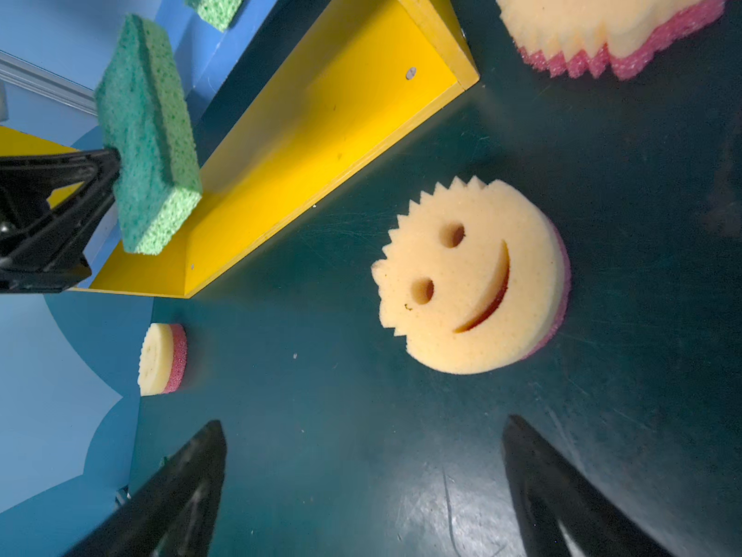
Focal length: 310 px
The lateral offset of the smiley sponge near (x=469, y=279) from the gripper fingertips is 6.1 centimetres to the right.
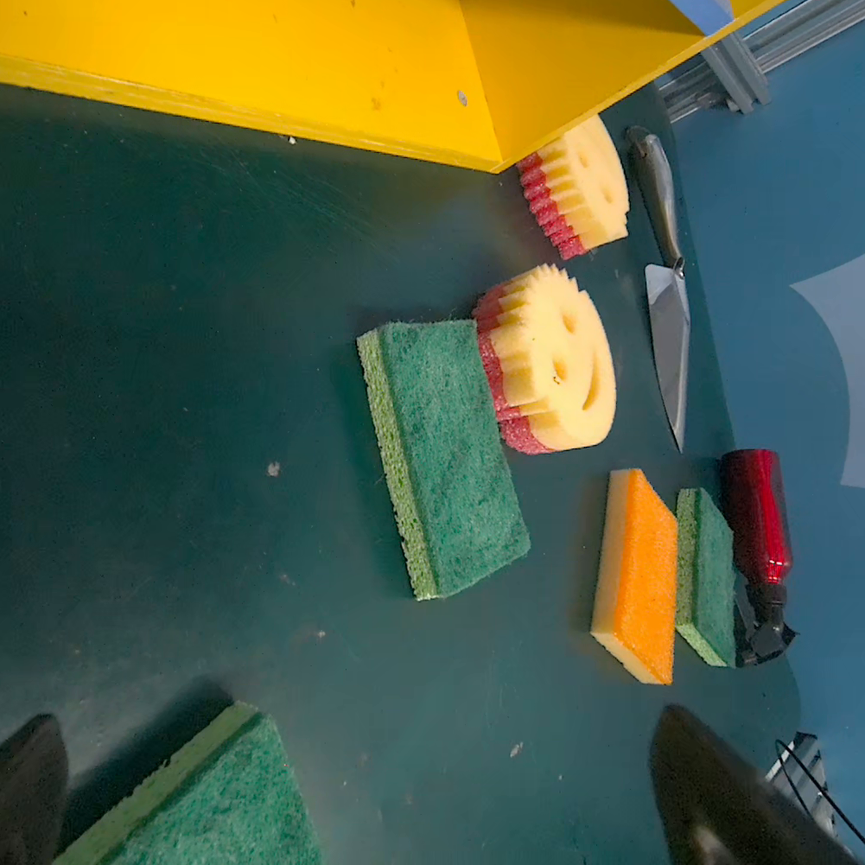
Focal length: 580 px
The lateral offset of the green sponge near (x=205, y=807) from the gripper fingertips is 4.1 centimetres to the left.
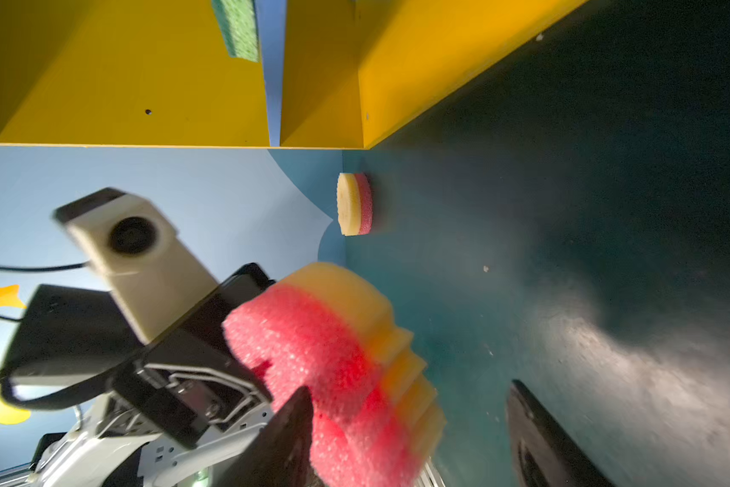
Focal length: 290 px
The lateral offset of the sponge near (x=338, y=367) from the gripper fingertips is 2.2 centimetres to the left.
